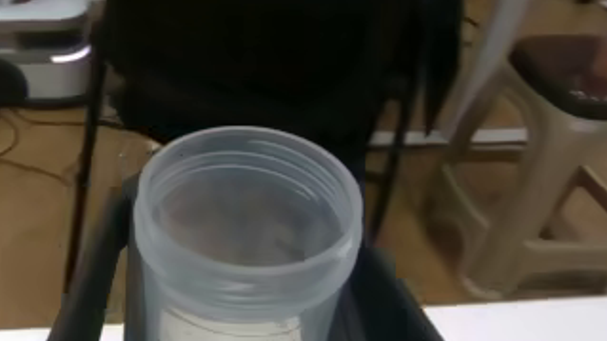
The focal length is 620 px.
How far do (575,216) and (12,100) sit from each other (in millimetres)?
1567

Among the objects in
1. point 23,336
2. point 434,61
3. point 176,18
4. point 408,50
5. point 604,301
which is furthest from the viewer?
point 434,61

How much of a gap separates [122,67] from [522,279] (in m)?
0.960

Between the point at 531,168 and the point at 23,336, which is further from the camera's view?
the point at 531,168

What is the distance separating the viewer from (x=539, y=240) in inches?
55.05

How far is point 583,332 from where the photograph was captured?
0.409 meters

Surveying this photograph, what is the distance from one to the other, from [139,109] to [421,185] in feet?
3.079

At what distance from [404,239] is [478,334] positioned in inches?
46.20

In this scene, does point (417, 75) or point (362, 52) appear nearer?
point (362, 52)

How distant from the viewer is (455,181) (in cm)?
154.6

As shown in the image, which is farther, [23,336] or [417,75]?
[417,75]

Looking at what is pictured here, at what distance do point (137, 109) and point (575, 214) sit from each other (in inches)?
48.88

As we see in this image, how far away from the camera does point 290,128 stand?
97.8 centimetres

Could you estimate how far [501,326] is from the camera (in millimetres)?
400

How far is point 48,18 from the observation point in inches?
63.61

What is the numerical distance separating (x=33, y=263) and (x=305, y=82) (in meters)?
0.756

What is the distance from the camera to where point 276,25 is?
84.8 centimetres

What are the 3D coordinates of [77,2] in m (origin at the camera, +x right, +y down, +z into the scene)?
(-0.649, -0.486, 1.716)

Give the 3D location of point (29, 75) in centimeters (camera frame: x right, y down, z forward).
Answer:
(-79.0, -28.2, 169.0)

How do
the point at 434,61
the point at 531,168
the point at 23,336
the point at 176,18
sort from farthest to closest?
1. the point at 531,168
2. the point at 434,61
3. the point at 176,18
4. the point at 23,336

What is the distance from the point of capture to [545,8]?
296.4 cm

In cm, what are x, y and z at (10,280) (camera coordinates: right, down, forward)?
(-62.6, 23.4, 121.7)

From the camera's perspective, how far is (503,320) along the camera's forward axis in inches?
15.87
